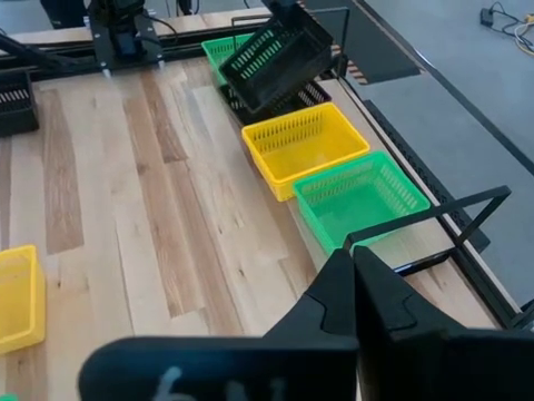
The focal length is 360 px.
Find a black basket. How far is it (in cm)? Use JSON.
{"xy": [282, 57], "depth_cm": 59.5}
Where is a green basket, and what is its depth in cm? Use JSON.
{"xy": [362, 194], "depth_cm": 55.2}
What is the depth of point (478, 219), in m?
0.45
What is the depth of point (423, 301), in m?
0.07
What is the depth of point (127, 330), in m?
0.44
